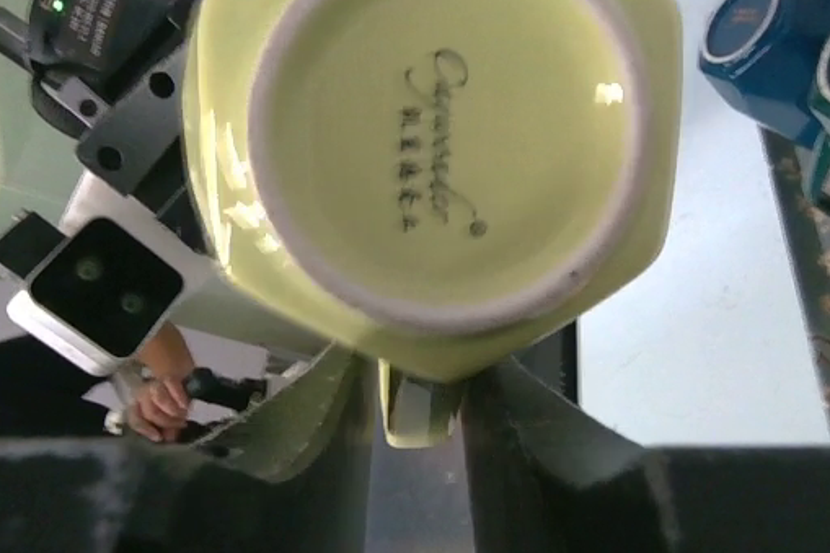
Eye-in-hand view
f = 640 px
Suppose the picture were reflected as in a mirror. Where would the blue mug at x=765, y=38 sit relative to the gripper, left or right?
Left.

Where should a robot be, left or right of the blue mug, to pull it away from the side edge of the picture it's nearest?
Left.

